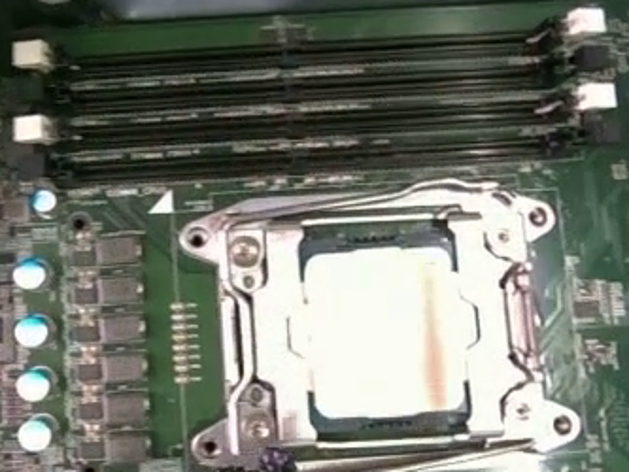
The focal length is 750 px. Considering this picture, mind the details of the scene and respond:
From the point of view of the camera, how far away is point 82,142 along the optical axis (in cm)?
19.9

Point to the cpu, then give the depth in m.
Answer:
[386, 337], 0.202 m

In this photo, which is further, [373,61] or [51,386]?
[373,61]

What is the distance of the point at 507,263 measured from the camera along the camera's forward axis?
0.213m

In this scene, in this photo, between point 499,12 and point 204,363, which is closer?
point 204,363

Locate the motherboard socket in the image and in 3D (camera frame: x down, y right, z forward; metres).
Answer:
(235, 265), at (0.008, -0.021, 0.201)

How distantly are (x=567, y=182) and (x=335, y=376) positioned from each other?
0.284ft

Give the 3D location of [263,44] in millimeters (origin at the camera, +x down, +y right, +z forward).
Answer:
(-54, -15, 210)

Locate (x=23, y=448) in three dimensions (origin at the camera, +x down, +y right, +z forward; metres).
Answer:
(0.057, -0.077, 0.192)

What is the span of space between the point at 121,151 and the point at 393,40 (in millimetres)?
83

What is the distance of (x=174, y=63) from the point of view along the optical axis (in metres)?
0.206

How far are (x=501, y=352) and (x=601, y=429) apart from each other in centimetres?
3.7

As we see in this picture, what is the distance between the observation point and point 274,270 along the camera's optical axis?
20.1cm

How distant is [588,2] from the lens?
228 millimetres

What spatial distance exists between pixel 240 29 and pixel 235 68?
1.3 centimetres

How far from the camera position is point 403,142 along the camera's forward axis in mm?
215

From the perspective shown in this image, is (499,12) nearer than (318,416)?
No

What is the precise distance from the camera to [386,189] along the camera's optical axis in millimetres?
212

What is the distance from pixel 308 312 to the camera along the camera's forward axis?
0.201 meters
